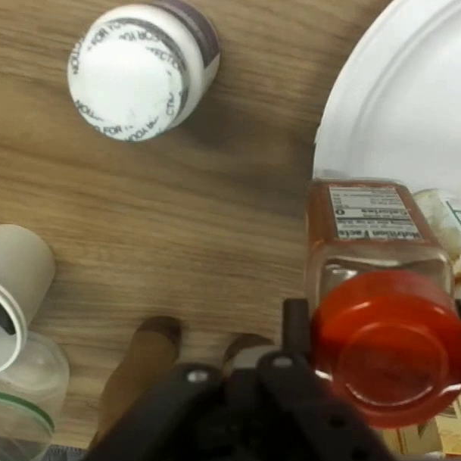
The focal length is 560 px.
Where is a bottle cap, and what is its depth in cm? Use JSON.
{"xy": [391, 346], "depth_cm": 14.4}
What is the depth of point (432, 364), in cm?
14.5
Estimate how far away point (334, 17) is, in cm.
25.5
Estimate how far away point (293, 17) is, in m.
0.255
